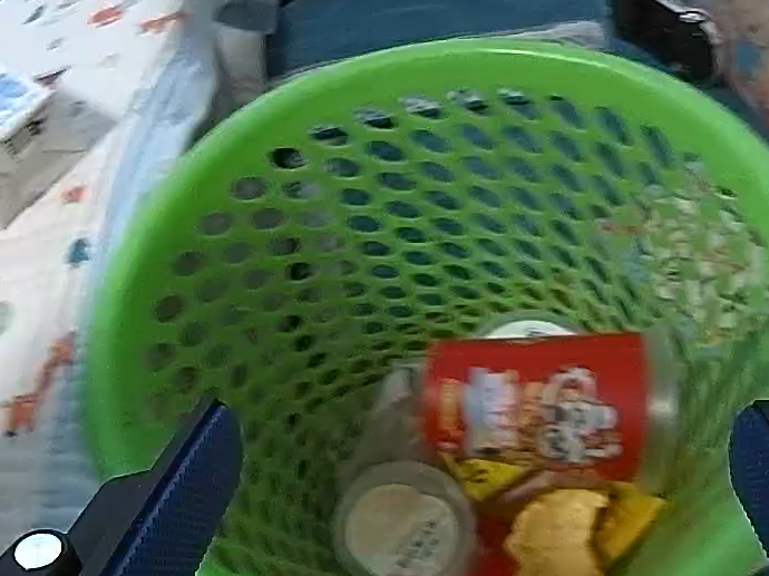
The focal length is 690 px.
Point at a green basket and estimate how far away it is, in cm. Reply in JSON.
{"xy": [401, 199], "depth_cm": 36.2}
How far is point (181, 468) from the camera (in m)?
0.090
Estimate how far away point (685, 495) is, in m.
0.304
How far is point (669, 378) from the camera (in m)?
0.309
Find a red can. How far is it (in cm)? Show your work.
Pixel: (587, 400)
Edges: (424, 407), (675, 407)
Apparent span = 675 - 424 = 251 px
True span: about 11.8 cm
Depth = focal length * true span / apparent span = 690 * 11.8 / 251 = 32.4 cm
